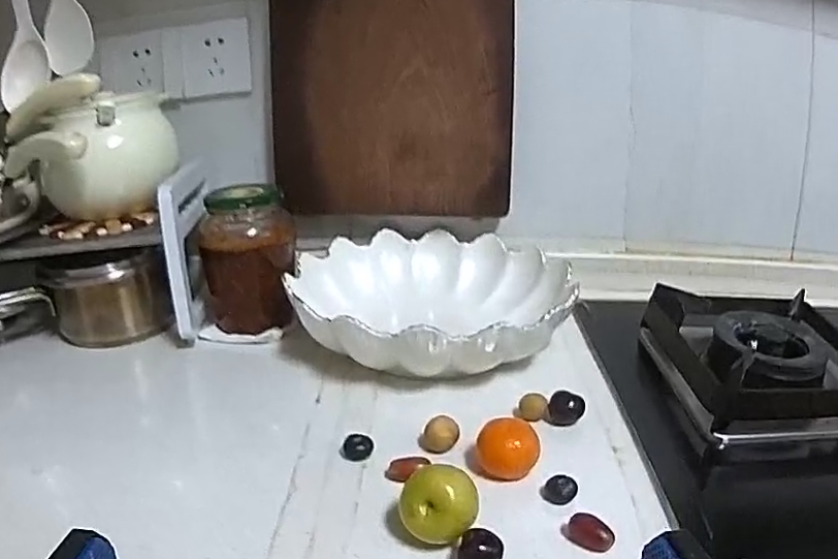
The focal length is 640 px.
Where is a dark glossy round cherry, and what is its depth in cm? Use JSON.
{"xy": [479, 553], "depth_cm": 34.4}
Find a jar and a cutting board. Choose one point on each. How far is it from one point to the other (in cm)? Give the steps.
Jar: pixel (244, 241), depth ≈ 60.6 cm
Cutting board: pixel (393, 11), depth ≈ 61.2 cm
Difference in the image plane ≈ 29.6 cm
Depth difference = 61.2 - 60.6 = 0.6 cm
Total distance = √(difference in the image plane² + depth difference²) = √(29.6² + 0.6²) = 29.6 cm
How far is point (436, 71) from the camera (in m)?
0.64
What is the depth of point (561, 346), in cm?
61.5
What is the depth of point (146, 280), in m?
0.63
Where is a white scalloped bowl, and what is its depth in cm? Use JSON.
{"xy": [433, 306], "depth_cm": 69.3}
